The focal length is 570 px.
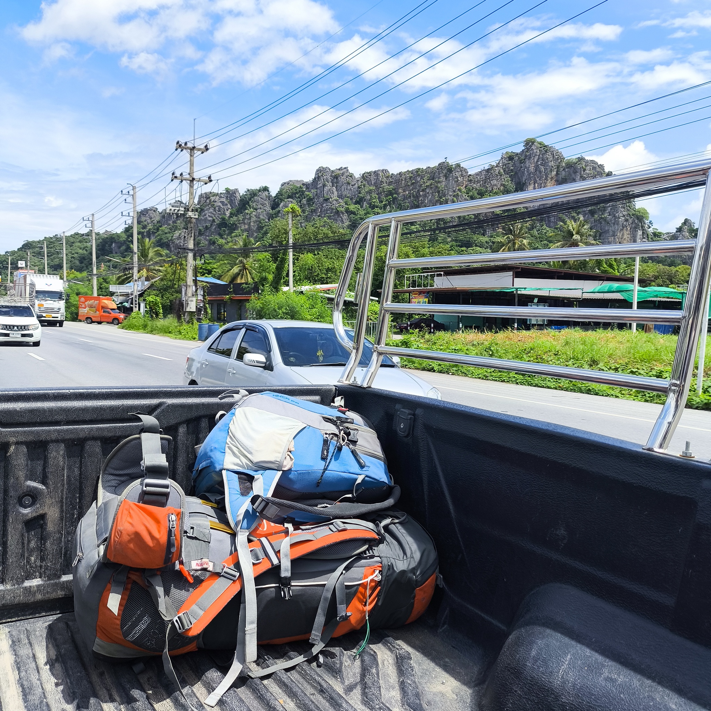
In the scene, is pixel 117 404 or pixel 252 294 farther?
pixel 252 294

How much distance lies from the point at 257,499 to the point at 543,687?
116cm

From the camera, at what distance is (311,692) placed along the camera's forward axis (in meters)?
1.81

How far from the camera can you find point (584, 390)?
14.3m

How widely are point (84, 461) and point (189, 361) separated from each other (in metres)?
6.10

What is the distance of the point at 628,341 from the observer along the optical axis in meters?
17.3

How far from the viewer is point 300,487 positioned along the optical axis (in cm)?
221

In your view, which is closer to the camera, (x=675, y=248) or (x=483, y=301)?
(x=675, y=248)

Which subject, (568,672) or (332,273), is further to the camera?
(332,273)

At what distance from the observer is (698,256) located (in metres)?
1.44

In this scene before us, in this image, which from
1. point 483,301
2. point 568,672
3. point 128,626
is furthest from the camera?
point 483,301

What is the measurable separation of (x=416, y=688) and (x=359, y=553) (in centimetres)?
47

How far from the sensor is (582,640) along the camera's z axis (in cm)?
137

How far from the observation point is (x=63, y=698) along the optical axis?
5.67 ft

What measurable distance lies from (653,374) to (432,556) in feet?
45.6

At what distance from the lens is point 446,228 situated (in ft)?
56.2

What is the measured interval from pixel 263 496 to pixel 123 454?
0.61 meters

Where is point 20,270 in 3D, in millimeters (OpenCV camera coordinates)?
(-35363, -8928, 60531)

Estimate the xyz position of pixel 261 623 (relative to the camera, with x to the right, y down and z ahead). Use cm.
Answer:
(-32, 91, 195)

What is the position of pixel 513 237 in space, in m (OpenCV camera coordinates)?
(12.46, -9.27, 45.06)

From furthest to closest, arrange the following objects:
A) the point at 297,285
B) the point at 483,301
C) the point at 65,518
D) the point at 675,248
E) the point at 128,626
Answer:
the point at 297,285 > the point at 483,301 > the point at 65,518 > the point at 128,626 > the point at 675,248

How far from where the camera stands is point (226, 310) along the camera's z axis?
5572 centimetres

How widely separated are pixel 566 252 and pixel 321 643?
1.54 m
